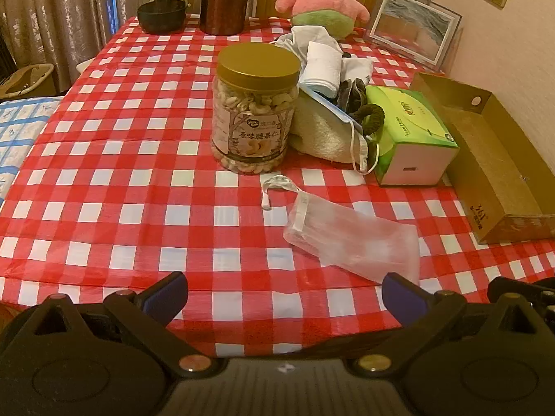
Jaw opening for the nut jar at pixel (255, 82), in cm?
9.0 cm.
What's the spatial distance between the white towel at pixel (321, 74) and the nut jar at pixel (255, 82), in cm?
14.9 cm.
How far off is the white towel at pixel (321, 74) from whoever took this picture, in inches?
15.8 in.
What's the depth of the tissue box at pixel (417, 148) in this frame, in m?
0.341 m.
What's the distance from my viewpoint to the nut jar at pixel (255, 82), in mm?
288 mm.
